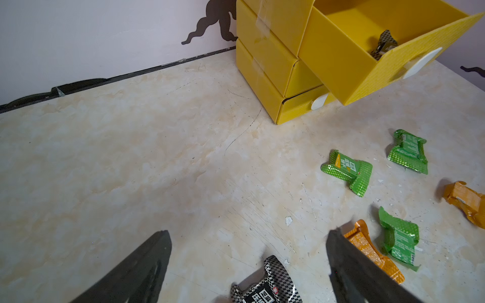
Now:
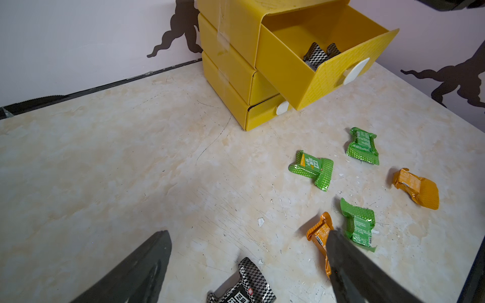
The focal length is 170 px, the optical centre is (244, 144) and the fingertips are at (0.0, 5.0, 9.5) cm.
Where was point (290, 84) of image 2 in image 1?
[341, 76]
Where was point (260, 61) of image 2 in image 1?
[304, 49]
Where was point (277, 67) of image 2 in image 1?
[326, 56]
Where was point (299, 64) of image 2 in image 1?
[358, 52]
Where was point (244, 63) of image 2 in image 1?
[285, 51]
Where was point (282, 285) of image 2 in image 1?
[308, 289]
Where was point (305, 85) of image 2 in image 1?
[362, 76]
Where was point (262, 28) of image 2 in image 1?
[313, 11]
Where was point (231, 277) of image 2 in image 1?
[256, 272]
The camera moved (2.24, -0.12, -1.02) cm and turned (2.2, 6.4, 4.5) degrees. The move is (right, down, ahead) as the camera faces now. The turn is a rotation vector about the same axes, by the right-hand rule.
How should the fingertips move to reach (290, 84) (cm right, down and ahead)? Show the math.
Same point in image 1: (341, 76)
Lens distortion: small
Without the rotation = (341, 76) rotated by (-2.2, -6.4, -4.5) degrees = (311, 81)
Shift in x = 311 − 290 = 21 px
Pixels from centre = 311 − 244 = 67 px
Depth = (focal length × move right − pixels from centre × move ahead) / shift = (170 × 2.24 − 67 × (-1.02)) / 21 = (380.8 − (-68.34)) / 21 = 449.14 / 21 = 21.4 cm
Right of the camera ≈ 5.9 cm
Down from the camera ≈ -7.1 cm
Offset = (right, down, depth) − fingertips = (5.9, -7.1, 21.4) − (0.0, 5.0, 9.5) = (5.9, -12.1, 11.9) cm
If I closed now, would that point be between the fingertips? no
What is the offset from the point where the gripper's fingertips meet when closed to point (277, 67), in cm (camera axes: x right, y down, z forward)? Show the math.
Same point in image 1: (326, 56)
Lens distortion: small
Without the rotation = (326, 56) rotated by (-2.2, -6.4, -4.5) degrees = (296, 63)
Shift in x = 296 − 277 = 19 px
Pixels from centre = 296 − 244 = 52 px
Depth = (focal length × move right − pixels from centre × move ahead) / shift = (170 × 2.24 − 52 × (-1.02)) / 19 = (380.8 − (-53.04)) / 19 = 433.84 / 19 = 22.8 cm
Right of the camera ≈ 4.4 cm
Down from the camera ≈ -9.7 cm
Offset = (right, down, depth) − fingertips = (4.4, -9.7, 22.8) − (0.0, 5.0, 9.5) = (4.4, -14.7, 13.3) cm
If I closed now, would that point be between the fingertips? no
